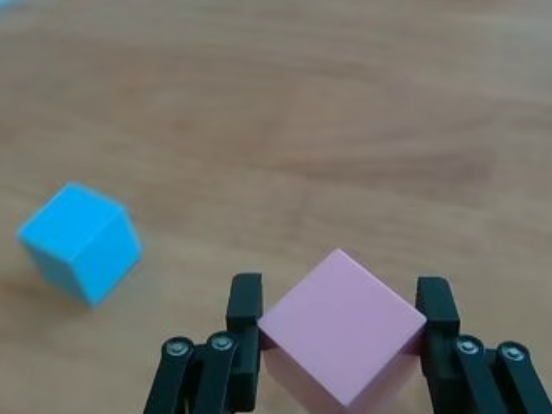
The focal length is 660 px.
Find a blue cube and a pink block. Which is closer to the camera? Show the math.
Blue cube: at (82, 242), depth ≈ 24.4 cm
Pink block: at (342, 334), depth ≈ 16.0 cm
Compare the depths: 16.0 < 24.4
Closer: pink block
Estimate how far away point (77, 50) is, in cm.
40.1
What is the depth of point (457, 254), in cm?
25.9
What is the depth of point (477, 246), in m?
0.260
